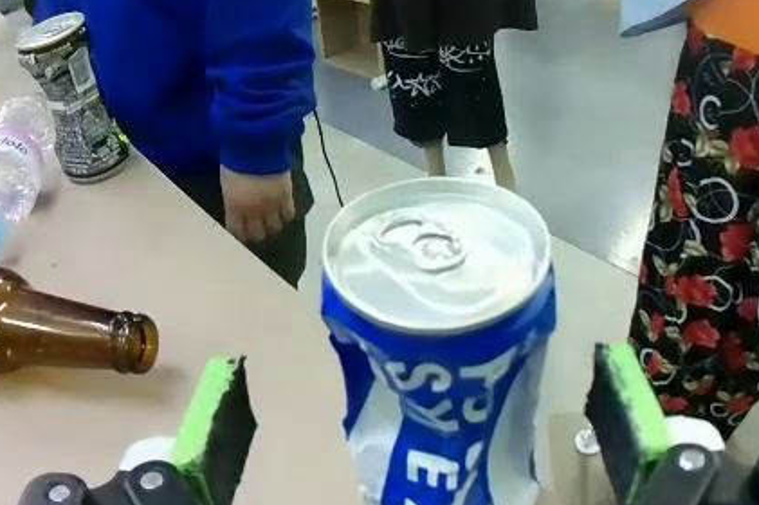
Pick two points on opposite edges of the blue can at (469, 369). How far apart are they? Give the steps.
True size ≈ 5.1 cm
Endpoints: (345, 380), (544, 363)
Apparent size = sqrt((544 - 345)^2 + (380 - 363)^2) = 200 px
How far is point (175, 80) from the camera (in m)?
0.676
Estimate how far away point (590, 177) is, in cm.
202.9
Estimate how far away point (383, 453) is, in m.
0.165
